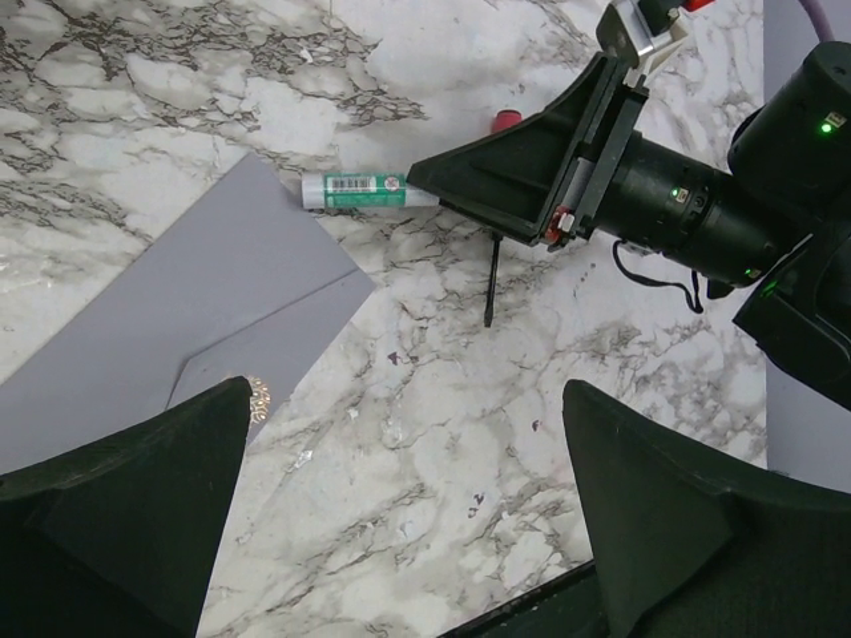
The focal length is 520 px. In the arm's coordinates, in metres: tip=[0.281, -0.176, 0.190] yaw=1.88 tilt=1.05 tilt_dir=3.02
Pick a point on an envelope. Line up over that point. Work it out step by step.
Envelope: pixel (243, 291)
Where the gripper would land: (232, 366)
Gap right in the picture ≈ 0.006 m
Gap up in the picture ≈ 0.042 m
Picture right, in the arm's axes = (cos(yaw), sin(yaw)) = (cos(1.88), sin(1.88)) = (-0.304, 0.953)
Picture up, in the arm's axes = (-sin(yaw), cos(yaw)) = (-0.953, -0.304)
Move = gap right * picture right + gap up * picture up = 0.006 * (-0.304, 0.953) + 0.042 * (-0.953, -0.304) = (-0.042, -0.007) m
Goal = tip + move = (0.281, -0.176) + (-0.042, -0.007) = (0.239, -0.183) m
Length of the move = sqrt((-0.042)^2 + (-0.007)^2) = 0.043 m
Already lined up (within 0.02 m)? 0.043 >= 0.02, so no
